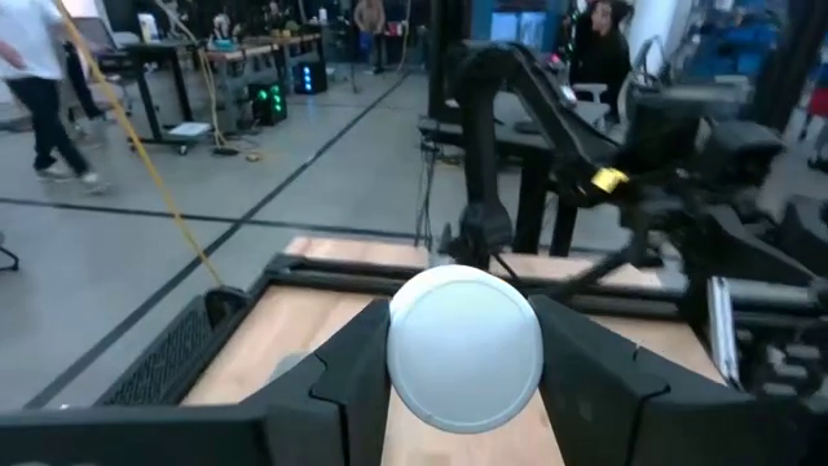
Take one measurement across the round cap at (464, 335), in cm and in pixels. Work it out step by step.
True size ≈ 3.6 cm
Edge pixels: (464, 267), (464, 432)
Apparent size = 432 - 267 = 165 px
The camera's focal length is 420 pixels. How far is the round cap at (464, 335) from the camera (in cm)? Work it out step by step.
Depth = focal length · true size / apparent size = 420 · 3.6 / 165 = 9.2 cm
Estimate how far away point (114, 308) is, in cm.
211.6
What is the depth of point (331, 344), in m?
0.08
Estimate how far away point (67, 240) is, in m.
2.69
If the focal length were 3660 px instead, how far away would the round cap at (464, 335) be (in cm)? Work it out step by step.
Depth = focal length · true size / apparent size = 3660 · 3.6 / 165 = 79.9 cm
